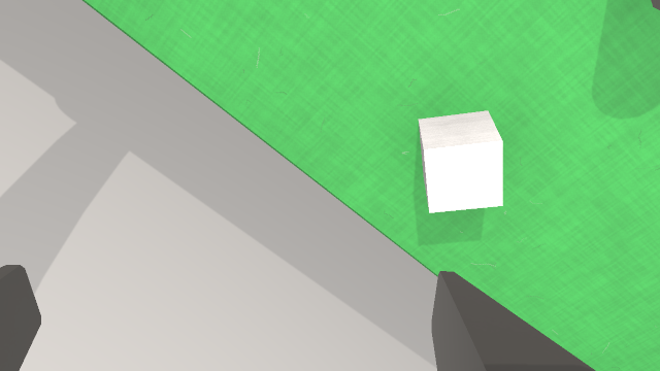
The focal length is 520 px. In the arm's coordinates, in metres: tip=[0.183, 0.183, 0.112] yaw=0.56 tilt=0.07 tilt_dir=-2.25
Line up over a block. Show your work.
Block: at (461, 162)
Going straight down, the gripper lands at: (314, 58)
Gap right in the image ≈ 0.075 m
Gap up in the image ≈ -0.036 m
Image right, in the arm's axes = (cos(yaw), sin(yaw)) = (cos(0.56), sin(0.56)) = (0.847, 0.531)
Image up, in the arm's axes = (-sin(yaw), cos(yaw)) = (-0.531, 0.847)
Move = gap right * image right + gap up * image up = 0.075 * (0.847, 0.531) + (-0.036) * (-0.531, 0.847) = (0.083, 0.009) m
Goal = tip + move = (0.183, 0.183) + (0.083, 0.009) = (0.266, 0.192) m
Length of the move = sqrt(0.083^2 + 0.009^2) = 0.083 m
Lined up to begin with (within 0.02 m)? 0.083 >= 0.02, so no
